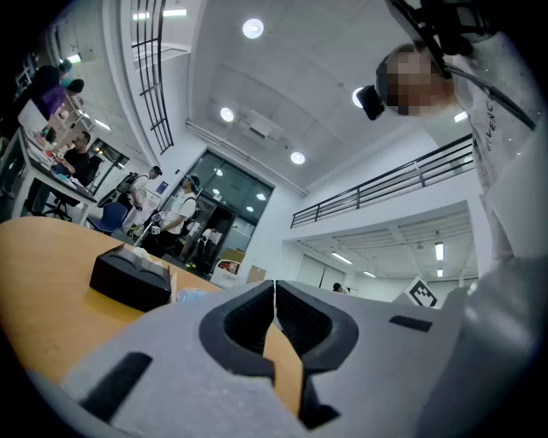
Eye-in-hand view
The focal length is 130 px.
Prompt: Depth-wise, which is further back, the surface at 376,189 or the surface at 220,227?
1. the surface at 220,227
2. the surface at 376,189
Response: 1

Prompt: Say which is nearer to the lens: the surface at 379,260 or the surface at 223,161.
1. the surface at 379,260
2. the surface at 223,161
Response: 1

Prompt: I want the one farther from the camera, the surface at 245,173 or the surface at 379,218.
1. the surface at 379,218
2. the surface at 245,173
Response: 2

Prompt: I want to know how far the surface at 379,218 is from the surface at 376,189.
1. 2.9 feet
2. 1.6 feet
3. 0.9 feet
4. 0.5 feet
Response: 1

